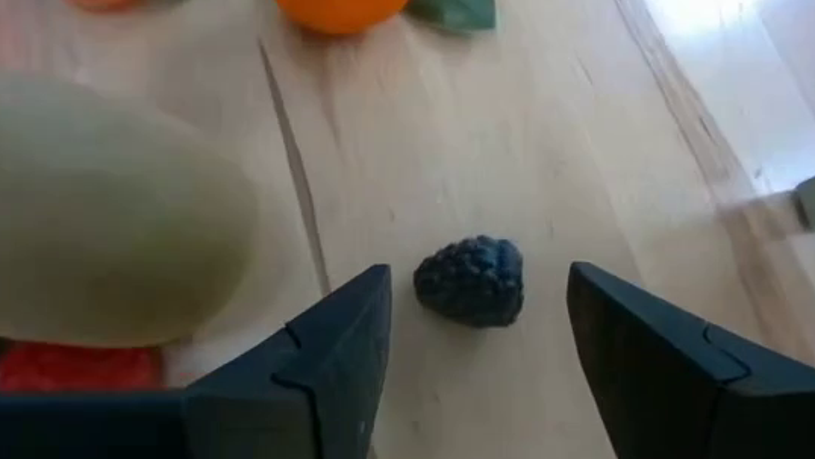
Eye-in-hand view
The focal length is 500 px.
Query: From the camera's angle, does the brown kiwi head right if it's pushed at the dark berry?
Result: yes
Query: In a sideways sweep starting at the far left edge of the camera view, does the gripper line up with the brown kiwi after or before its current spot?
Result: before
